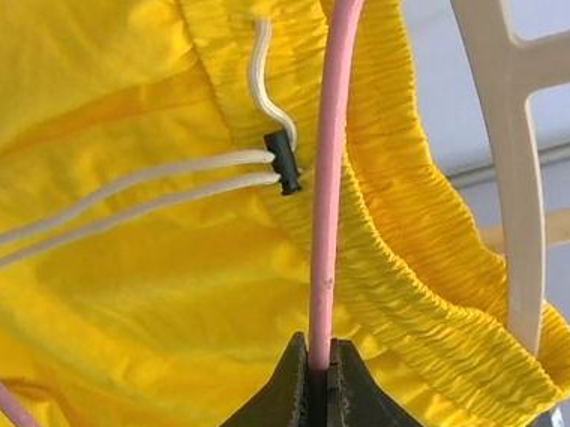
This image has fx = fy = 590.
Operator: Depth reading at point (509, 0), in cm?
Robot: 50.0 centimeters
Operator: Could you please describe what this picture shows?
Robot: A close-up of yellow gathered fabric with a pale cord running through a small black fastener, with a pink rod-like object in front and a cream plastic frame on the right.
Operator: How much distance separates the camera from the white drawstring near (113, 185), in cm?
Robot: 24.1 centimeters
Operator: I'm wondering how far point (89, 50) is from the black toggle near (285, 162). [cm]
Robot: 8.2 centimeters
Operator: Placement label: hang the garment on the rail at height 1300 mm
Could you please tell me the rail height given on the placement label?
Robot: 1300 mm
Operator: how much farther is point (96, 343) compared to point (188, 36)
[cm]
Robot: 14.0 centimeters
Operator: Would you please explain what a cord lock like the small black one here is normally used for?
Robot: It holds a drawstring at the tightness you want.
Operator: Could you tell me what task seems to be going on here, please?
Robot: Handling a yellow garment
